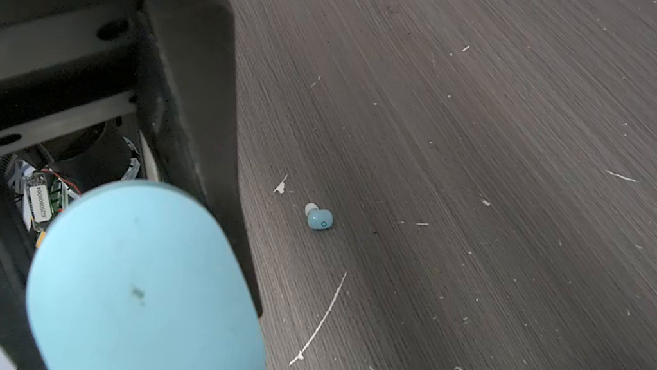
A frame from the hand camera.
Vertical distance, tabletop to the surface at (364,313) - 0.0 centimetres.
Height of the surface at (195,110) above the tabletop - 24.8 centimetres.
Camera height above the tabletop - 32.5 centimetres.
